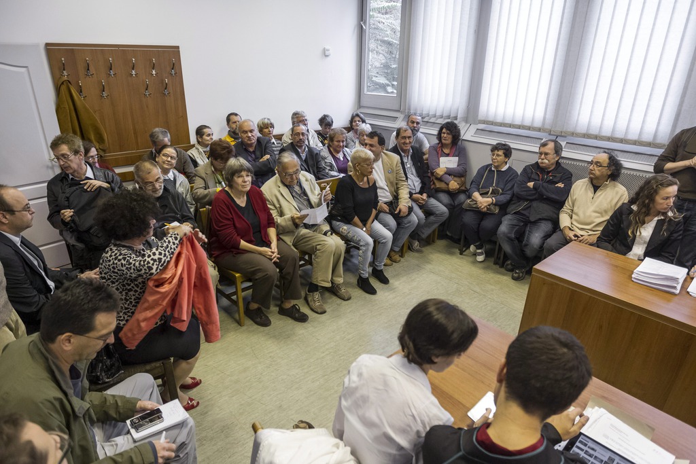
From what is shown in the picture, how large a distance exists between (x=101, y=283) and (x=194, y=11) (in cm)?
387

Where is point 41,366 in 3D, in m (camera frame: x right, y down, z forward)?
(-0.97, 0.43, 1.29)

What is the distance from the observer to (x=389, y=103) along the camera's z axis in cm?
596

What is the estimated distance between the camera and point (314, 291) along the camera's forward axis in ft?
11.2

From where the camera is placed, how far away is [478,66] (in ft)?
16.1

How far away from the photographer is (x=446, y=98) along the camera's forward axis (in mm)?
5234

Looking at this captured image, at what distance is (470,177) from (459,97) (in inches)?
41.5

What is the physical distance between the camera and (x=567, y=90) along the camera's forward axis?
4.26 meters

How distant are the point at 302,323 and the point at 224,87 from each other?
9.99 feet

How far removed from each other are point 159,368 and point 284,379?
81 centimetres

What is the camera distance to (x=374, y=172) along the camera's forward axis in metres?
4.08

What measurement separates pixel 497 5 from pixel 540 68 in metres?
0.90

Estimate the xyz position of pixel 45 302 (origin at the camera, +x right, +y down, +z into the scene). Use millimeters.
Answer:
(-1526, 357, 2049)

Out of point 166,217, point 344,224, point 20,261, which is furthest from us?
point 344,224

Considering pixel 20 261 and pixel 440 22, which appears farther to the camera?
pixel 440 22

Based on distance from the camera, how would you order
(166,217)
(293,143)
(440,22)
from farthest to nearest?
(440,22), (293,143), (166,217)

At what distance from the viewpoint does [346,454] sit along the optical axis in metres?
1.19

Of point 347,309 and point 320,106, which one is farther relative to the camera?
point 320,106

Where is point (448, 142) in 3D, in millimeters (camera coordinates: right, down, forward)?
(1151, -1030, 4656)

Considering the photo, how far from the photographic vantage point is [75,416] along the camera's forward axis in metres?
1.32

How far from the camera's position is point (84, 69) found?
368 centimetres

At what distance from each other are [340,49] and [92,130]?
3.49 metres
